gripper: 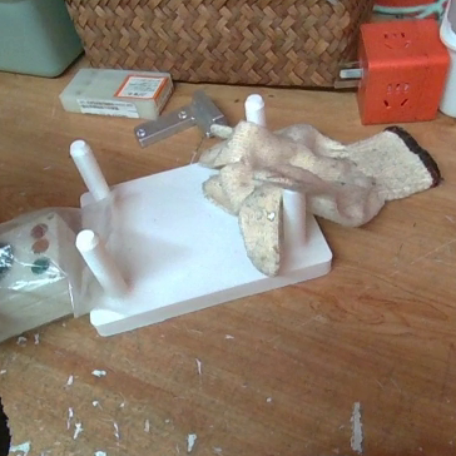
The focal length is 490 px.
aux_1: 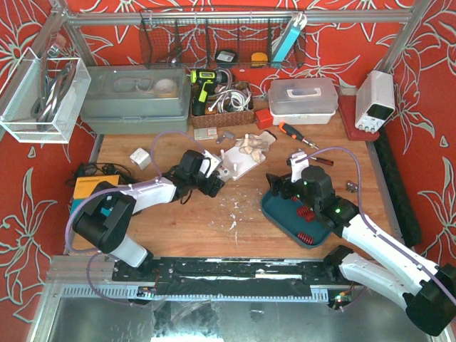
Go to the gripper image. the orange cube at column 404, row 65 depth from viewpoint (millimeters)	358
